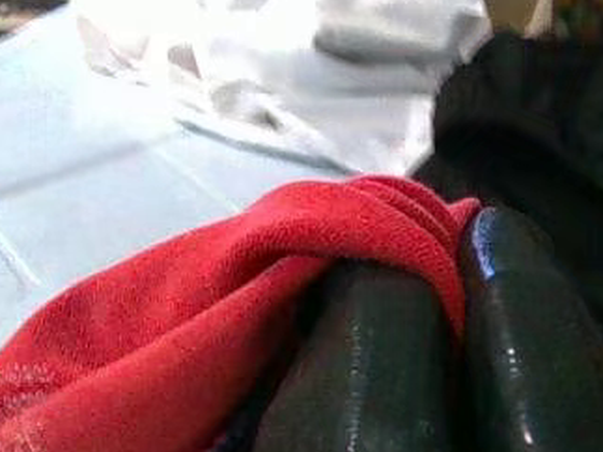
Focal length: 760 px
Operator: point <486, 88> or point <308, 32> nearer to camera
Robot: point <486, 88>
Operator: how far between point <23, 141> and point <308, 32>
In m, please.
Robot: 0.173 m
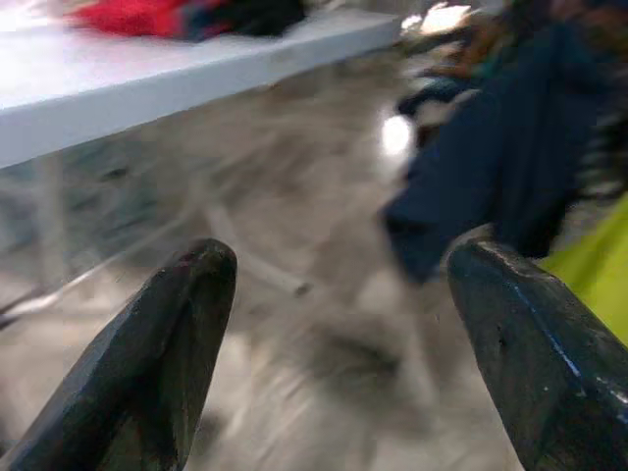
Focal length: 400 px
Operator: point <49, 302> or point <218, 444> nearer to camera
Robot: point <218, 444>
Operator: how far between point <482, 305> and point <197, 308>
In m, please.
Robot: 0.058 m
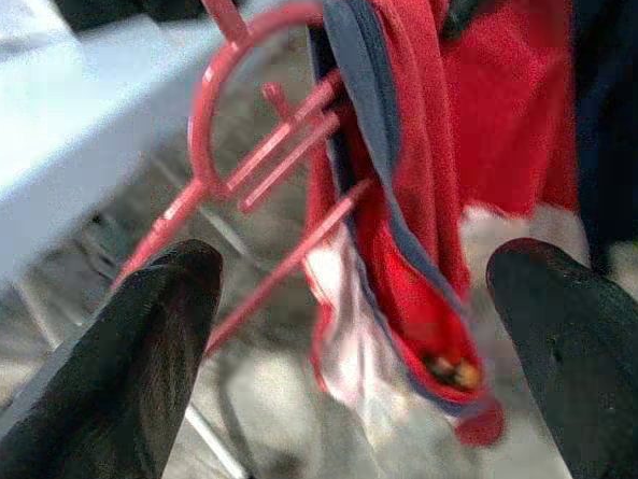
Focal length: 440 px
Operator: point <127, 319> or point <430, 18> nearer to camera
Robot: point <127, 319>
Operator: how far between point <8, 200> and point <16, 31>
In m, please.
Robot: 0.288 m
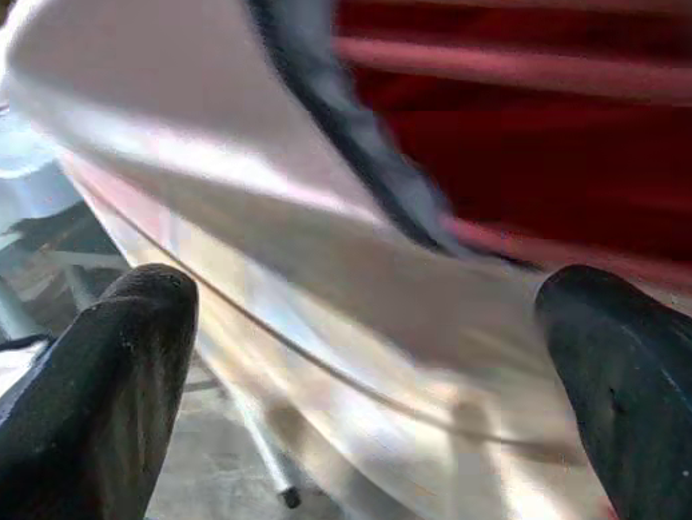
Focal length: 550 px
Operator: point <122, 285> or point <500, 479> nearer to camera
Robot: point <122, 285>
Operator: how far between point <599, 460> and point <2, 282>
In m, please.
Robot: 1.166 m
